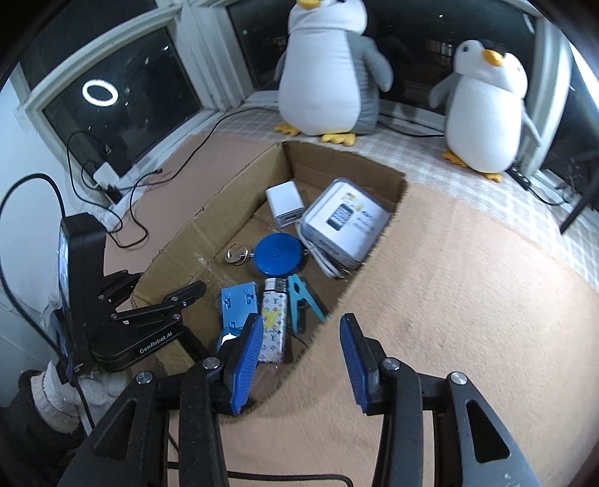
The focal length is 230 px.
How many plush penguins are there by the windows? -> There are two plush penguins.
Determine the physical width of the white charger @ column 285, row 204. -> 0.036 m
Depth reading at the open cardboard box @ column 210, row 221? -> 0.240 m
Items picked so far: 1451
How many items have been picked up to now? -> So far, 1451 items have been picked.
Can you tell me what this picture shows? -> Black grippers are at an open cardboard box of small items on a brown surface, with plush penguins sitting by the dark windows behind.
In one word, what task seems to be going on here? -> Picking
